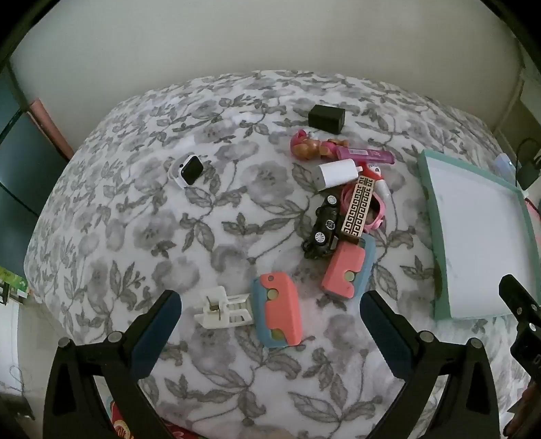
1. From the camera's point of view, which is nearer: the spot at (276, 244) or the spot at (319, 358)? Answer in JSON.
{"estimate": "spot at (319, 358)"}
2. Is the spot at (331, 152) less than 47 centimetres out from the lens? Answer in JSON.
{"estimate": true}
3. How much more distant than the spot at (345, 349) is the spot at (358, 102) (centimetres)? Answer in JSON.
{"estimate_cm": 18.0}
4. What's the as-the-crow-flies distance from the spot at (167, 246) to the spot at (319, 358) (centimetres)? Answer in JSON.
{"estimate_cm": 21.8}
